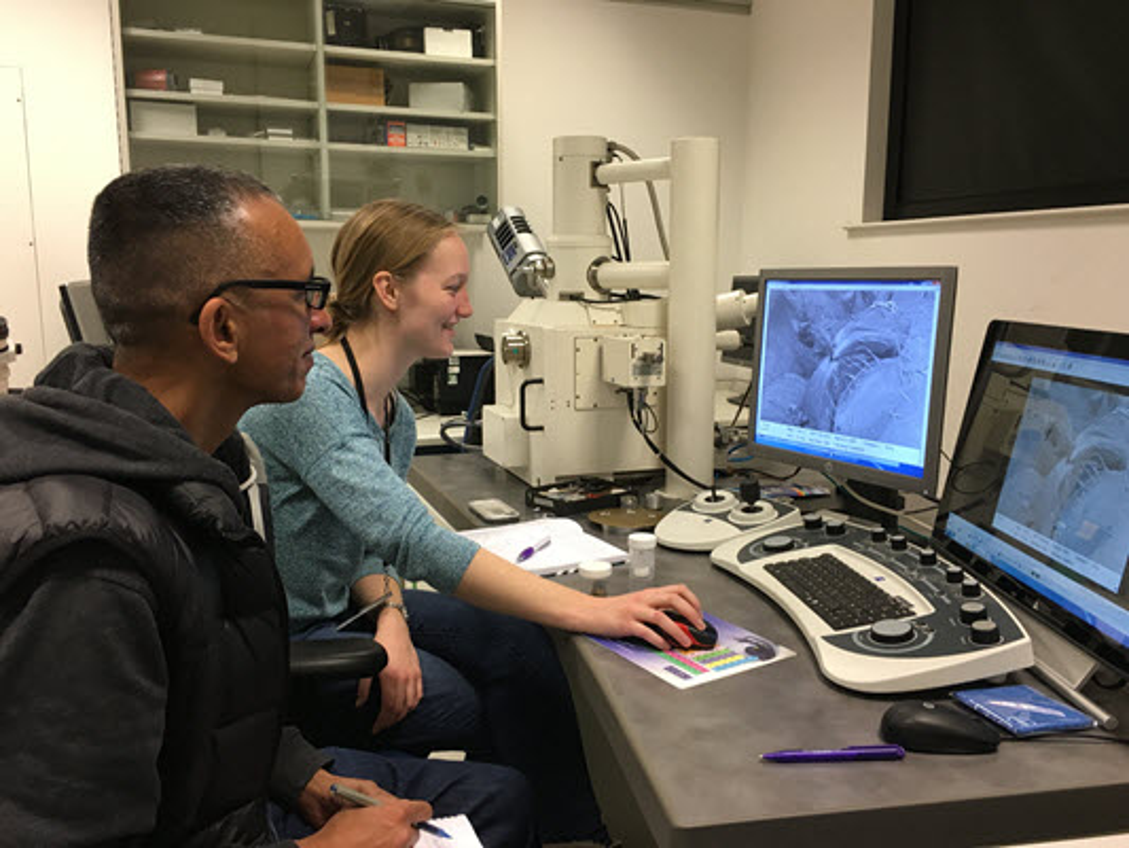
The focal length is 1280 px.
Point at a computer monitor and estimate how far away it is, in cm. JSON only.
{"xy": [854, 376], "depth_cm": 189.6}
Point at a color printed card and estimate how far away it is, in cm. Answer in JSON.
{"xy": [704, 660], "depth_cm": 151.9}
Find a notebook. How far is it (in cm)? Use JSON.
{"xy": [545, 545], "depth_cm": 192.9}
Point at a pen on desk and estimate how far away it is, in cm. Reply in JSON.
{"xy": [837, 753], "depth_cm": 130.8}
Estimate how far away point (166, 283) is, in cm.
129.3
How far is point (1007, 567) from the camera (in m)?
1.551
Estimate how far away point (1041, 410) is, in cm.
154.3
